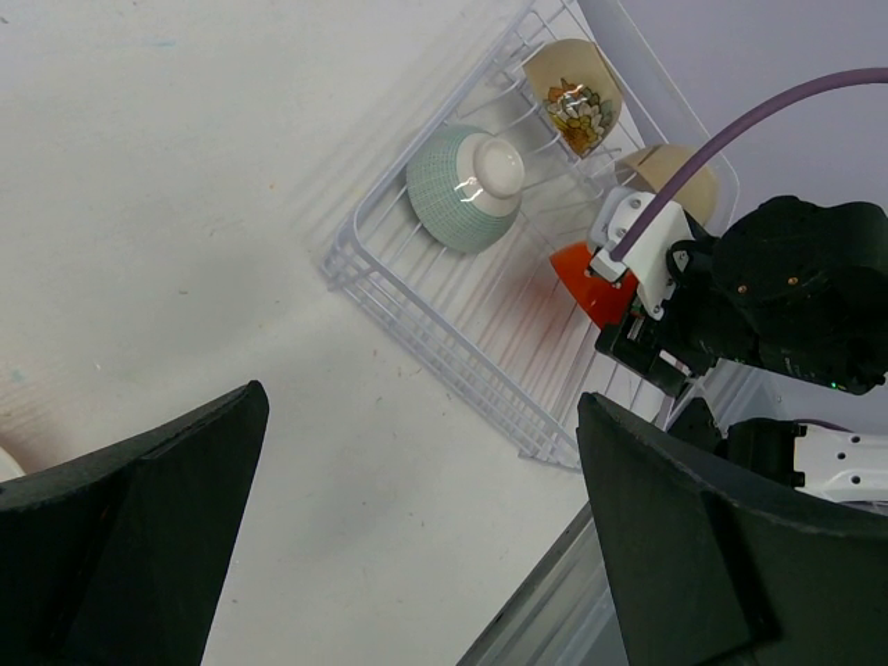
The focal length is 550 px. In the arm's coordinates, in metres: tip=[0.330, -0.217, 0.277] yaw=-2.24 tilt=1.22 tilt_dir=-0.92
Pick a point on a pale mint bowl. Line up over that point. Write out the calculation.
Pale mint bowl: pixel (464, 174)
Spot straight below the gripper: (215, 444)
Gap right in the picture: about 0.146 m
Gap up in the picture: about 0.212 m
Picture right, in the arm's axes = (cos(yaw), sin(yaw)) = (cos(-2.24), sin(-2.24)) = (-0.620, -0.784)
Picture up, in the arm's axes = (-sin(yaw), cos(yaw)) = (0.784, -0.620)
Move = gap right * picture right + gap up * picture up = 0.146 * (-0.620, -0.784) + 0.212 * (0.784, -0.620) = (0.076, -0.246) m
Goal = tip + move = (0.330, -0.217) + (0.076, -0.246) = (0.406, -0.463) m
Length of the move = sqrt(0.076^2 + (-0.246)^2) = 0.257 m
Lined up before moving (within 0.02 m)? 0.257 >= 0.02, so no
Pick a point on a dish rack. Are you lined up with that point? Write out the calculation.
Dish rack: pixel (491, 319)
Spot straight below the gripper: (215, 444)
Gap right in the picture: about 0.232 m
Gap up in the picture: about 0.125 m
Picture right, in the arm's axes = (cos(yaw), sin(yaw)) = (cos(-2.24), sin(-2.24)) = (-0.620, -0.784)
Picture up, in the arm's axes = (-sin(yaw), cos(yaw)) = (0.784, -0.620)
Move = gap right * picture right + gap up * picture up = 0.232 * (-0.620, -0.784) + 0.125 * (0.784, -0.620) = (-0.046, -0.259) m
Goal = tip + move = (0.330, -0.217) + (-0.046, -0.259) = (0.284, -0.476) m
Length of the move = sqrt((-0.046)^2 + (-0.259)^2) = 0.263 m
Lined up (within 0.02 m)? 0.263 >= 0.02, so no
